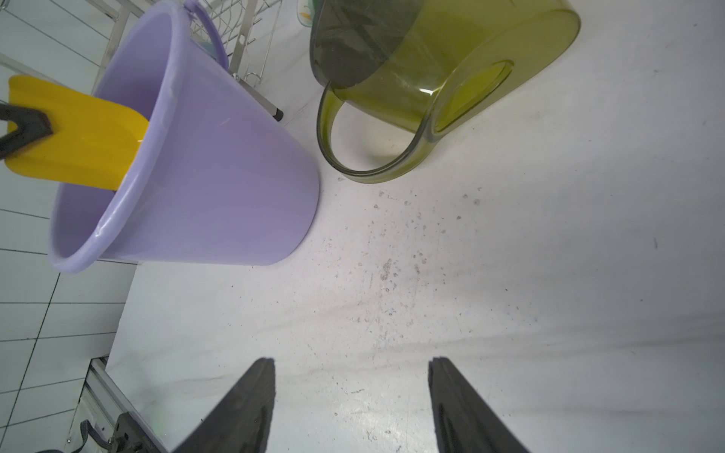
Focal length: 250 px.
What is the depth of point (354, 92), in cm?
23.7
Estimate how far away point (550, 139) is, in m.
0.199
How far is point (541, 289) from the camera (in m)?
0.180
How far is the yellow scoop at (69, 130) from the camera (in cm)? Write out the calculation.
Real size ≈ 6.1 cm
Edge pixels: (54, 180), (81, 93)
Size in the image = √((81 - 54)² + (180 - 93)²) = 91 px
Distance from the camera = focal length × real size / size in the image = 250 × 6.1 / 91 = 16.8 cm
